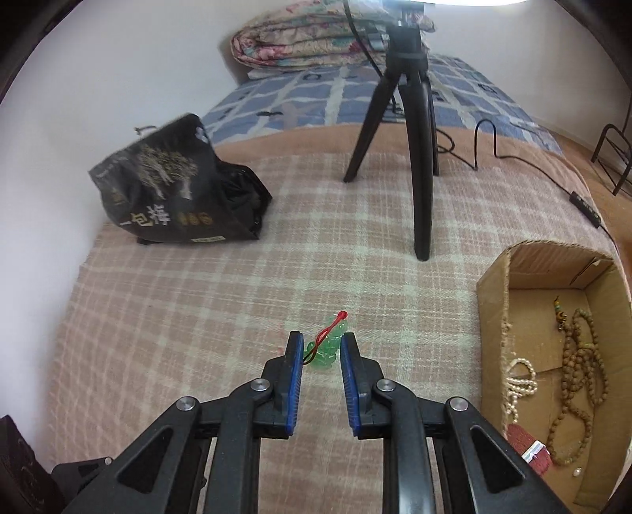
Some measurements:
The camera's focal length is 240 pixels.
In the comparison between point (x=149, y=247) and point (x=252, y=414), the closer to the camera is point (x=252, y=414).
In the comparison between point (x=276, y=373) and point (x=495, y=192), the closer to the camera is point (x=276, y=373).
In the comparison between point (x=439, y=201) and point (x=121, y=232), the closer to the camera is point (x=439, y=201).
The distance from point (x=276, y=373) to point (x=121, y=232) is 17.5 inches.
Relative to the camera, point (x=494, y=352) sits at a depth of 4.7 inches.
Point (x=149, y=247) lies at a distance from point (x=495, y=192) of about 18.7 inches.
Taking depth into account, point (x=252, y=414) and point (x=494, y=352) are 5.6 inches apart.
